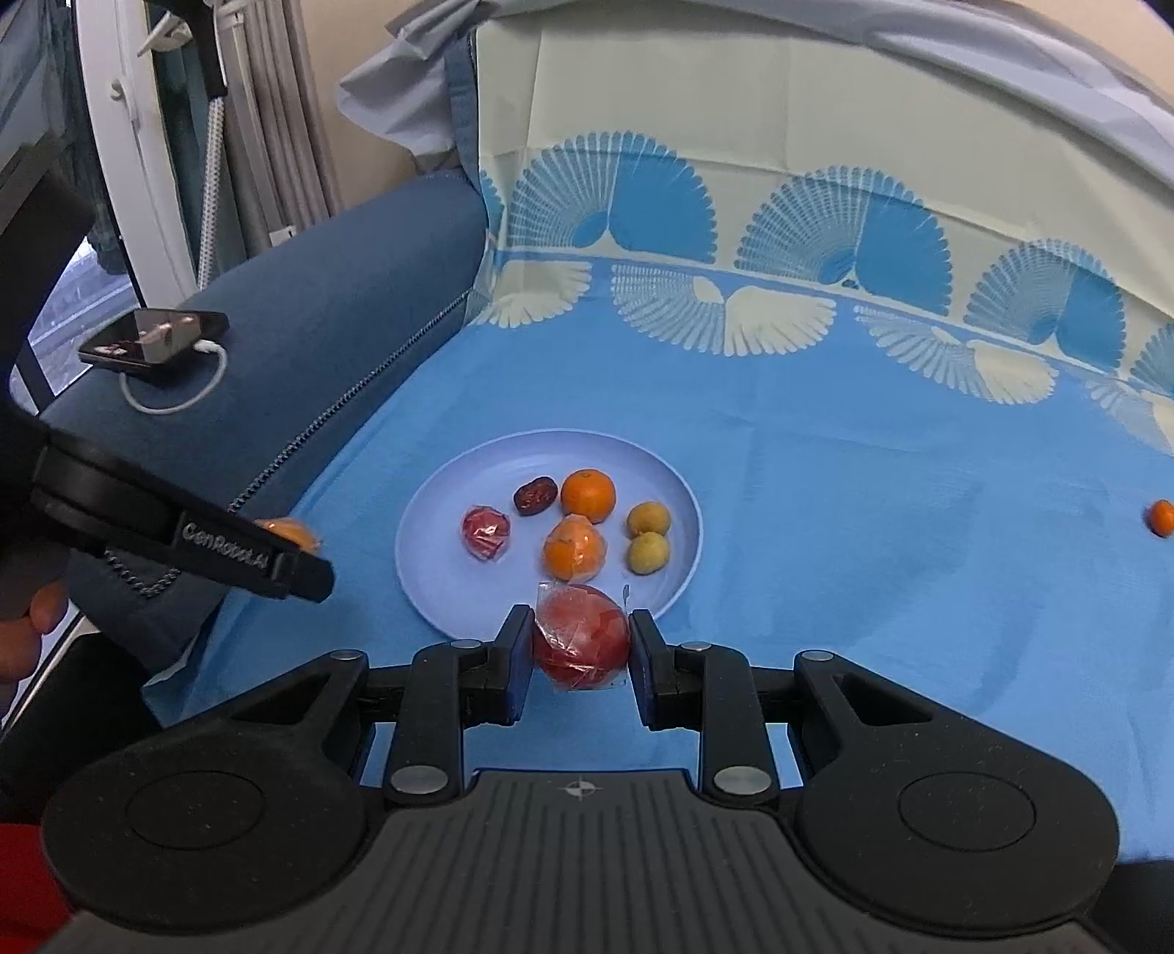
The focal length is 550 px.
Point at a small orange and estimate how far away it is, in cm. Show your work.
Position in the image: (588, 492)
Opposite edges: (562, 484), (615, 503)
Size in pixels = sqrt((615 - 562)^2 + (503 - 484)^2) = 56 px
Physical size ≈ 3.8 cm
Depth = focal length * physical size / size in pixels = 550 * 3.8 / 56 = 37.3 cm
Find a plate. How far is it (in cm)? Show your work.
Position in the image: (462, 594)
Opposite edges: (396, 552), (699, 508)
Size in pixels = sqrt((699 - 396)^2 + (552 - 508)^2) = 306 px
Physical size ≈ 20.2 cm
Depth = focal length * physical size / size in pixels = 550 * 20.2 / 306 = 36.3 cm
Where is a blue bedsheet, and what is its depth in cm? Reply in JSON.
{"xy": [902, 521], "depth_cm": 35.9}
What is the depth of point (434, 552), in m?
0.363
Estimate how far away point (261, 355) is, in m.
0.368
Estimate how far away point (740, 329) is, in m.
0.571
